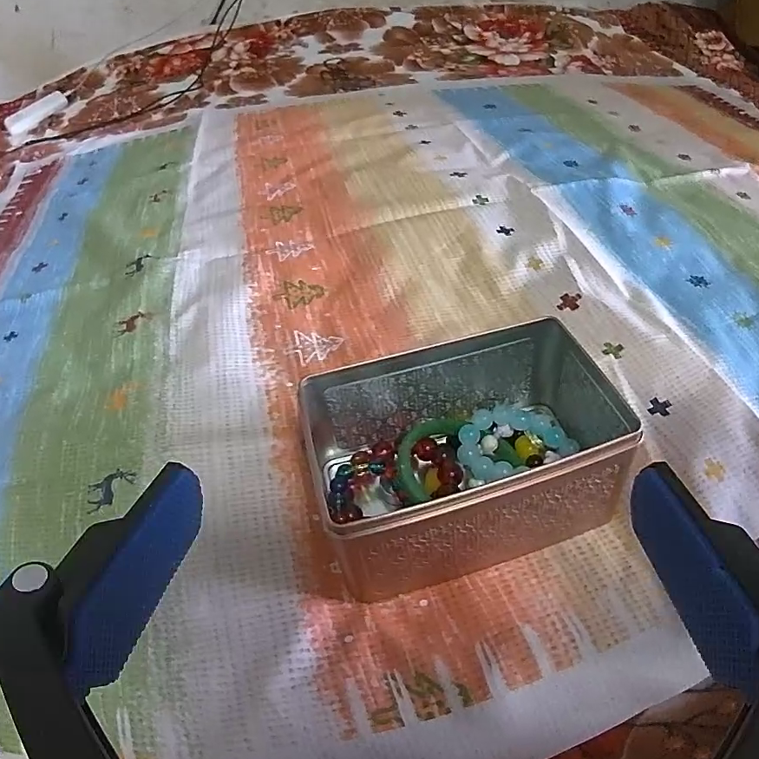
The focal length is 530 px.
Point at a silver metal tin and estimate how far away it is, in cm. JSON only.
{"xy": [485, 535], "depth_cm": 21.4}
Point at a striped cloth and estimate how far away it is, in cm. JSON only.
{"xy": [494, 184], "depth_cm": 54.1}
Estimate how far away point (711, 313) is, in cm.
38.2
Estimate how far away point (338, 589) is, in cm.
22.9
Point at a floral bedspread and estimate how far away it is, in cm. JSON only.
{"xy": [450, 41], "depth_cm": 97.2}
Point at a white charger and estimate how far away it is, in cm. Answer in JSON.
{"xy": [35, 112], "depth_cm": 81.8}
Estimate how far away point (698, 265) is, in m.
0.437
